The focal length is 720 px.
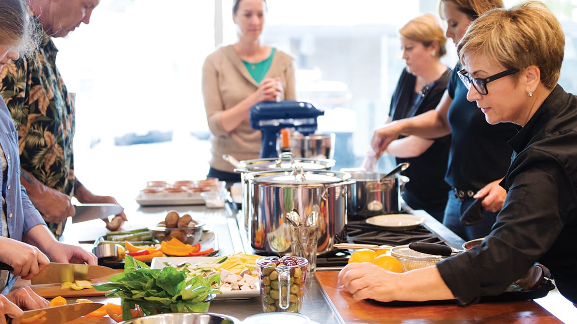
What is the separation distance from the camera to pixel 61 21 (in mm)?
2802

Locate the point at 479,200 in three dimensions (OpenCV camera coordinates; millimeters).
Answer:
(652, 131, 2471)

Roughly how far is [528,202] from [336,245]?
75cm

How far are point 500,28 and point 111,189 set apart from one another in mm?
5296

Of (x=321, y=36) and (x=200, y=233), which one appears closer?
(x=200, y=233)

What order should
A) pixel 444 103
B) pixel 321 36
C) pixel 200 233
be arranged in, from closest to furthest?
pixel 200 233 → pixel 444 103 → pixel 321 36

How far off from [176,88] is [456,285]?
5.03 meters

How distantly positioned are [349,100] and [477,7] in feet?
11.0

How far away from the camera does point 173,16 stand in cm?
613

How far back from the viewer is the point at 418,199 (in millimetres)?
3909

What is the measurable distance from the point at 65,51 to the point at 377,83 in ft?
8.91

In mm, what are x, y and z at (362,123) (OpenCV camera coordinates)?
(640, -334, 6231)

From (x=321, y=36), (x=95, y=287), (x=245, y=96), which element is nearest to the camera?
(x=95, y=287)

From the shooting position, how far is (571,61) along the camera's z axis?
618 cm

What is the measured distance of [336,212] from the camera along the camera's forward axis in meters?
2.22

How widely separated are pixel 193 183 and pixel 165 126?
9.53 feet

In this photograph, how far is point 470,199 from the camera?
307 centimetres

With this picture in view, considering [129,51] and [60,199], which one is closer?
[60,199]

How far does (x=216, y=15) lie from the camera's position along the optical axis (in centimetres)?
591

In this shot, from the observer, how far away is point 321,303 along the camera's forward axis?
5.97 feet

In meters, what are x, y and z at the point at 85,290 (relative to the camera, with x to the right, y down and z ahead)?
(-0.55, 0.35, 1.95)

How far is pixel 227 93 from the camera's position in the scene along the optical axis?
4283 mm

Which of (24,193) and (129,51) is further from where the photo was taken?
(129,51)
